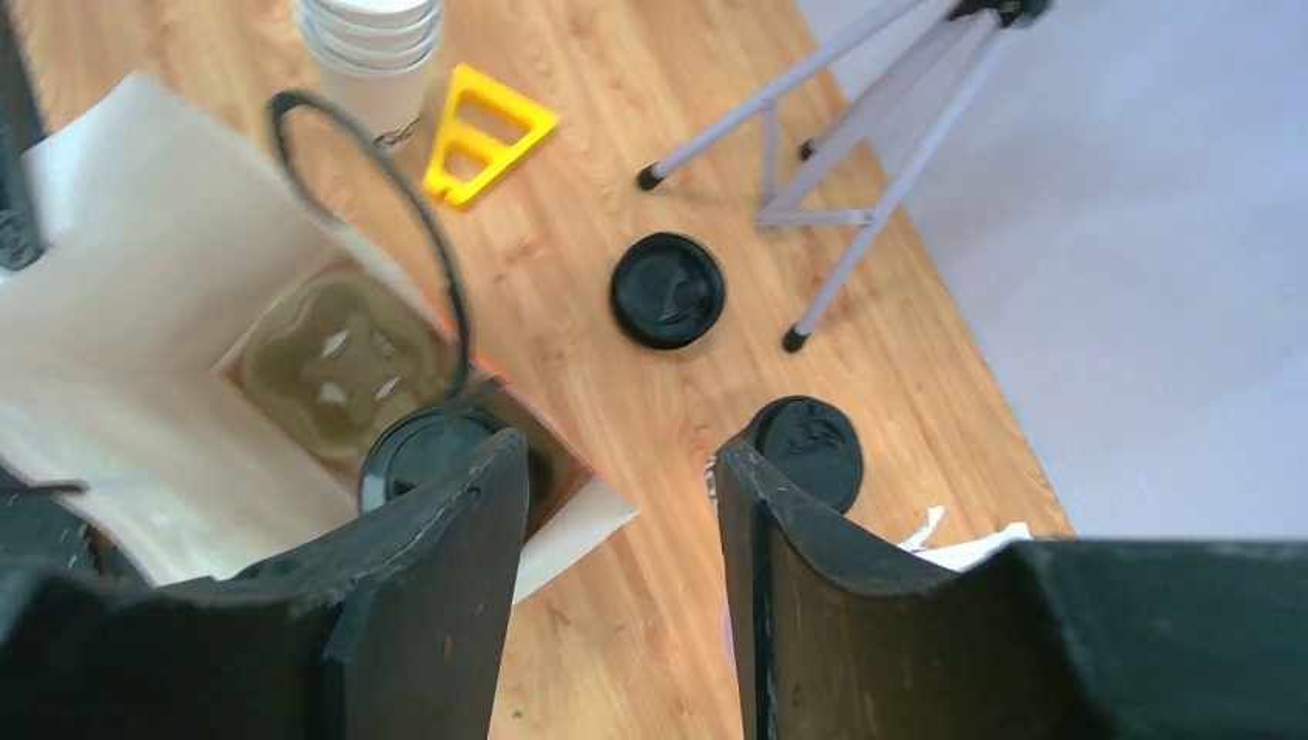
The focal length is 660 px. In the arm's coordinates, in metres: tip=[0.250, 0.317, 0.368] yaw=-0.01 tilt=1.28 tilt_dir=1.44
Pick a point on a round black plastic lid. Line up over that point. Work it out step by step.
Round black plastic lid: pixel (670, 285)
Where the gripper would land: (465, 570)
Gap right in the picture ≈ 0.139 m
Gap up in the picture ≈ 0.225 m
Picture right, in the arm's axes = (cos(yaw), sin(yaw)) = (cos(-0.01), sin(-0.01)) = (1.000, -0.010)
Picture up, in the arm's axes = (-sin(yaw), cos(yaw)) = (0.010, 1.000)
Move = gap right × picture right + gap up × picture up = 0.139 × (1.000, -0.010) + 0.225 × (0.010, 1.000) = (0.141, 0.224) m
Target = tip + move = (0.250, 0.317) + (0.141, 0.224) = (0.391, 0.541) m
Distance to move = √(0.141² + 0.224²) = 0.265 m
Lined up already (within 0.02 m)? 0.265 ≥ 0.02, so no
